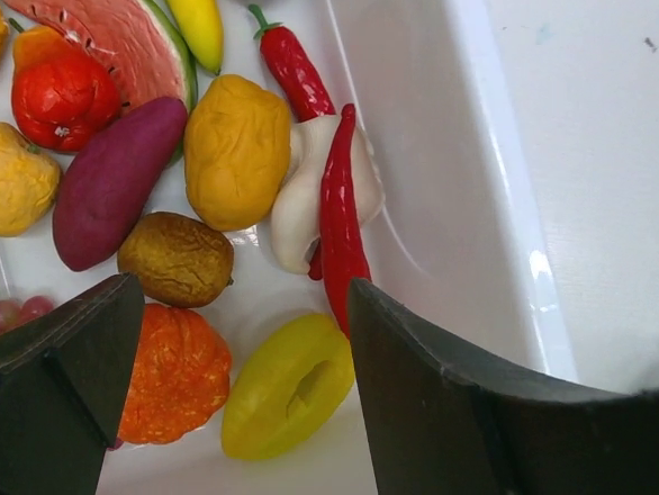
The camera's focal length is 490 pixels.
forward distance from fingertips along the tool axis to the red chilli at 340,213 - 3.7 inches
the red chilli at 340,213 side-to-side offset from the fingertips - Right: 1.9 inches
